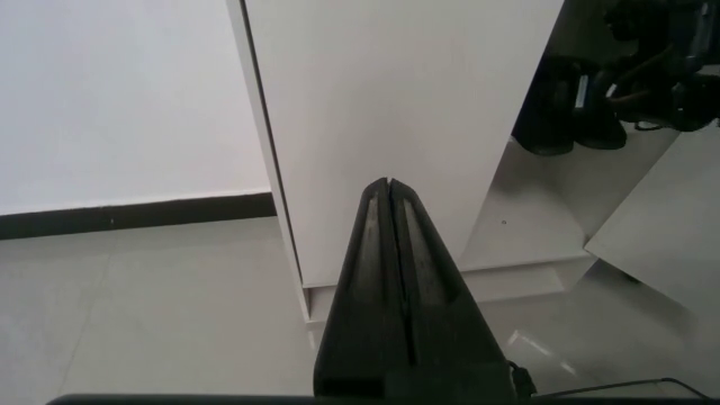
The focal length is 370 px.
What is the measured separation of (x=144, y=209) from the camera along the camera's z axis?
2.141ft

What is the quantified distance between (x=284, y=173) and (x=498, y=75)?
199 mm

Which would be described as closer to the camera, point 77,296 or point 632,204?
point 632,204

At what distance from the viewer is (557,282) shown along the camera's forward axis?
660 mm

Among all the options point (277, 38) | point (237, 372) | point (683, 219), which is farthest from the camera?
point (237, 372)

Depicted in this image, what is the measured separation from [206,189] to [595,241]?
63.7 centimetres

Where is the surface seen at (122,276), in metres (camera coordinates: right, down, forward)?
(-0.417, 0.122, 0.638)

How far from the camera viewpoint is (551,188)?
0.62m

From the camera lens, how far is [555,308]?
2.090 feet

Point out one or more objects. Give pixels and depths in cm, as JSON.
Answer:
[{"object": "cabinet", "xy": [523, 214], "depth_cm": 59.1}]

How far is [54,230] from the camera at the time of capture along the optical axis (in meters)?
0.66

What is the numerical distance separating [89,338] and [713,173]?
87.2 centimetres

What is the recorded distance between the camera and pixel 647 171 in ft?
1.45

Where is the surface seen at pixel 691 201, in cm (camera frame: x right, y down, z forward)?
(38.1, -0.6, 41.2)

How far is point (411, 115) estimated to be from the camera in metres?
0.31

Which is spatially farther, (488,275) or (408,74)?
(488,275)

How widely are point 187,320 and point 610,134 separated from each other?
645 millimetres

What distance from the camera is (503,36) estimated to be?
0.27 m
